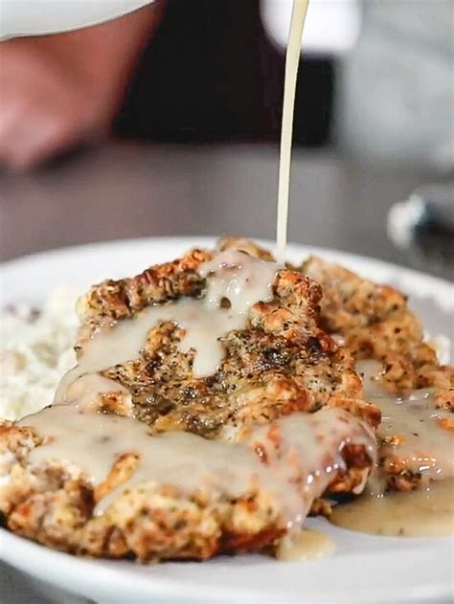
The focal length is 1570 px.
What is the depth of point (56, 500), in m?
0.503
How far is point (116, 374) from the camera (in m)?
0.561
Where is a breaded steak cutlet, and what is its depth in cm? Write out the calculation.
Position in the image: (249, 358)
Endpoints: (82, 326), (358, 381)
Apparent span = sqrt((358 - 82)**2 + (381 - 326)**2) = 281 px
True span ~ 10.0 cm
Depth = focal length * true span / apparent span = 1570 * 10.0 / 281 = 55.9 cm
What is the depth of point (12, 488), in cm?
50.8
